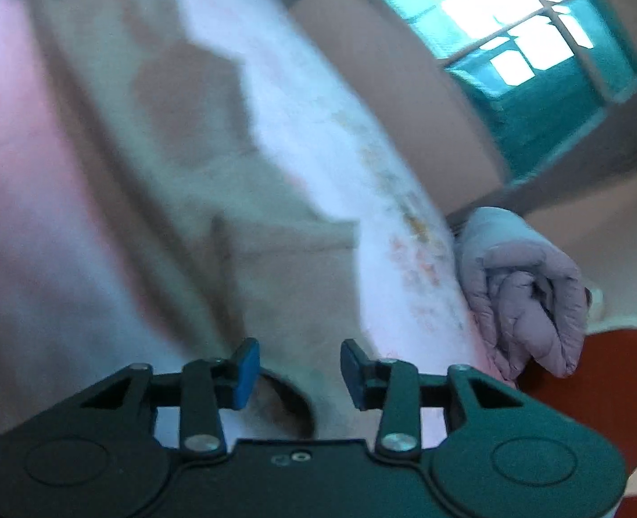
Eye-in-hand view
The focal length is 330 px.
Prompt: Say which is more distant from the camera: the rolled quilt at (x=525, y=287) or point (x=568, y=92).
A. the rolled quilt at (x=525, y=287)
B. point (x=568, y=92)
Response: B

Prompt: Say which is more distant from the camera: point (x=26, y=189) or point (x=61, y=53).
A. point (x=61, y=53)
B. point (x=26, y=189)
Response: A

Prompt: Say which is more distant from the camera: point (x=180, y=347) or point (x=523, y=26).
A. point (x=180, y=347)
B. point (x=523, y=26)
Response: B

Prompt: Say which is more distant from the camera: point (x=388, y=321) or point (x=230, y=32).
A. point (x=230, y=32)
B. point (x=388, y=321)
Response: A

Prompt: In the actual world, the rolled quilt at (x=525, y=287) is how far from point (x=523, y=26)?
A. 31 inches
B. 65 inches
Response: B

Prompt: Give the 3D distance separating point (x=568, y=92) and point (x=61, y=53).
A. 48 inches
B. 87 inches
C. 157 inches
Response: B

